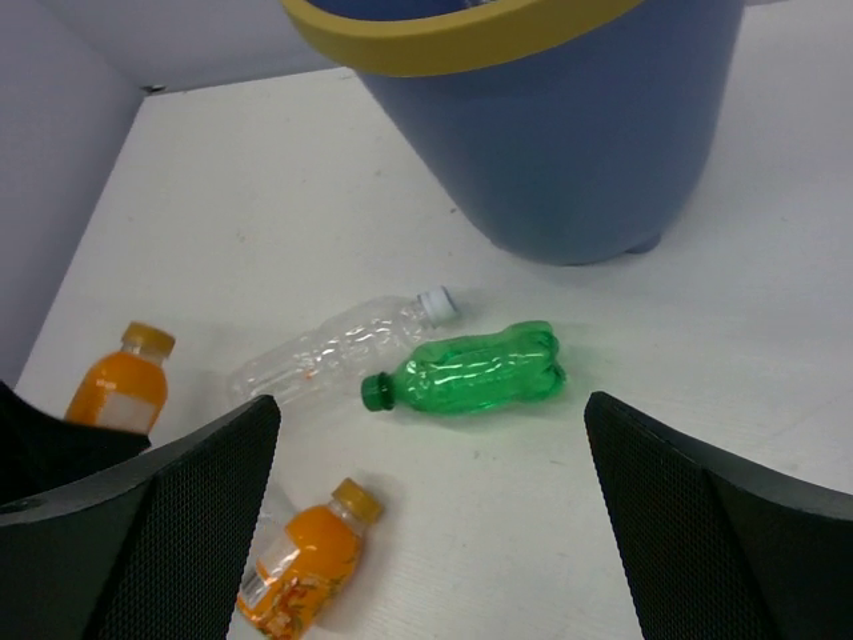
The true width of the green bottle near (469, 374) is 6 cm.
